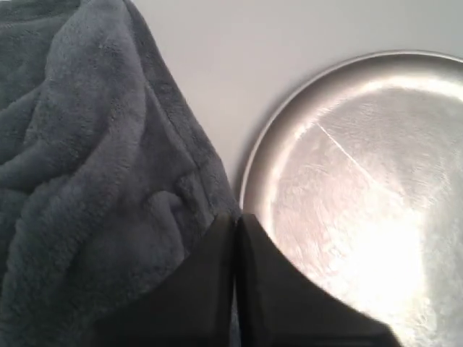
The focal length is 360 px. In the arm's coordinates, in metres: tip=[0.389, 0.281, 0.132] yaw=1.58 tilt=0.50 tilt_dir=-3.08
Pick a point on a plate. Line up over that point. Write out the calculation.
Plate: pixel (352, 181)
Where the gripper would land: (234, 232)
Gap right in the picture ~ 0.088 m
Gap up in the picture ~ 0.040 m
Picture right, in the arm's axes = (cos(yaw), sin(yaw)) = (cos(1.58), sin(1.58)) = (-0.009, 1.000)
Picture up, in the arm's axes = (-sin(yaw), cos(yaw)) = (-1.000, -0.009)
Move = gap right * picture right + gap up * picture up = 0.088 * (-0.009, 1.000) + 0.040 * (-1.000, -0.009) = (-0.041, 0.088) m
Target = tip + move = (0.389, 0.281) + (-0.041, 0.088) = (0.348, 0.369) m
Distance to move = sqrt((-0.041)**2 + 0.088**2) = 0.097 m
Lined up before the move (within 0.02 m)? 0.097 >= 0.02, so no
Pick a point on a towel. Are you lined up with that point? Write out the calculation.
Towel: pixel (114, 183)
Where the gripper would land: (234, 232)
Gap right in the picture ~ -0.068 m
Gap up in the picture ~ 0.031 m
Picture right, in the arm's axes = (cos(yaw), sin(yaw)) = (cos(1.58), sin(1.58)) = (-0.009, 1.000)
Picture up, in the arm's axes = (-sin(yaw), cos(yaw)) = (-1.000, -0.009)
Move = gap right * picture right + gap up * picture up = -0.068 * (-0.009, 1.000) + 0.031 * (-1.000, -0.009) = (-0.030, -0.068) m
Target = tip + move = (0.389, 0.281) + (-0.030, -0.068) = (0.359, 0.213) m
Distance to move = sqrt((-0.030)**2 + (-0.068)**2) = 0.074 m
Lined up (within 0.02 m)? 0.074 >= 0.02, so no
